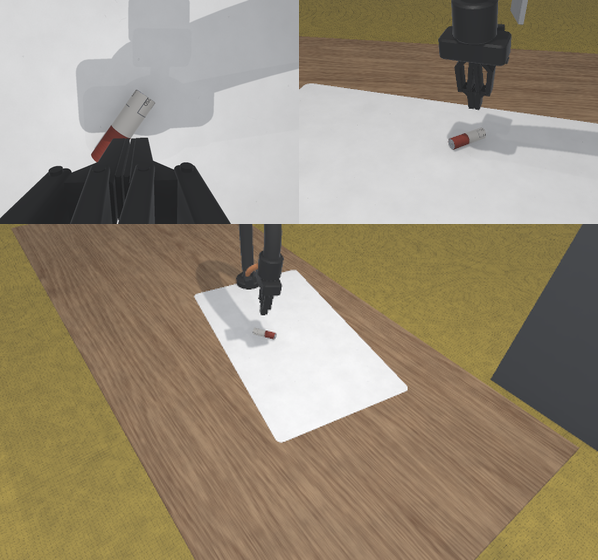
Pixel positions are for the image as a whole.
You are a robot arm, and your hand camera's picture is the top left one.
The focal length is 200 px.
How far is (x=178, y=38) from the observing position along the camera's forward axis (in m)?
0.181

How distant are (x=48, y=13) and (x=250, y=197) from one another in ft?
0.855

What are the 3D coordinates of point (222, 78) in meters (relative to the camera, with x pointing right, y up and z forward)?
(0.070, 0.032, 0.189)

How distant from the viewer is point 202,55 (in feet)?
0.607

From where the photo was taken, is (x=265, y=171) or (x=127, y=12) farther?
(x=265, y=171)

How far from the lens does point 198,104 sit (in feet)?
0.623

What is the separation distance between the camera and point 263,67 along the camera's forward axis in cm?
19.2

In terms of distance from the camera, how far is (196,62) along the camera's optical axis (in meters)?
0.185

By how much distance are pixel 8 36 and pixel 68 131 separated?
0.310ft

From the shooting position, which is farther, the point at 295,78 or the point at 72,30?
the point at 295,78

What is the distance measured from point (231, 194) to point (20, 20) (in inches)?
10.05

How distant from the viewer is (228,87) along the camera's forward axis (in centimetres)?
19.1

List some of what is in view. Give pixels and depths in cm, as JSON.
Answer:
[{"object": "battery", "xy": [126, 121], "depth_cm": 16.5}]

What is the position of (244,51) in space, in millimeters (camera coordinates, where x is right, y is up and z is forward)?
(91, 58, 188)

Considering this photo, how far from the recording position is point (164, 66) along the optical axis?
183mm

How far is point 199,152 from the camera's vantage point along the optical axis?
0.641 ft

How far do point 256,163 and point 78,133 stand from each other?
0.589 feet
